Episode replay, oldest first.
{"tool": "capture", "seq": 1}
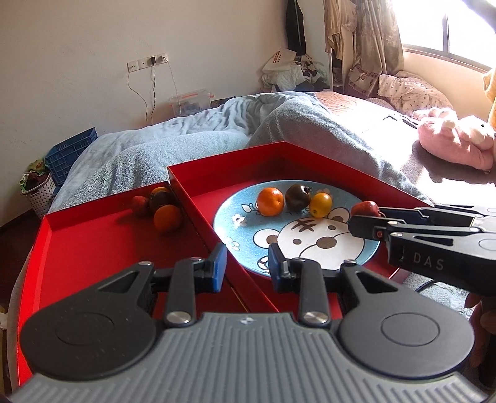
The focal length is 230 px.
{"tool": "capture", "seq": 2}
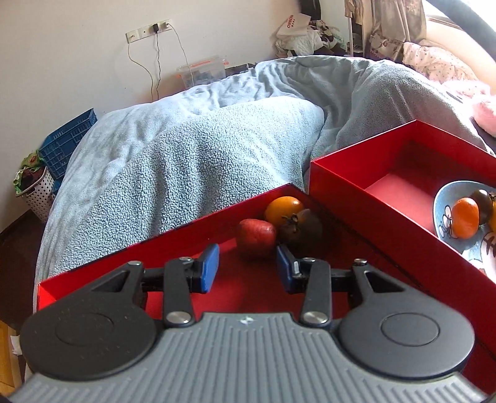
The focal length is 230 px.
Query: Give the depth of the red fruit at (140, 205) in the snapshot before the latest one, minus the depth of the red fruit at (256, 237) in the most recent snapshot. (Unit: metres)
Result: 0.179
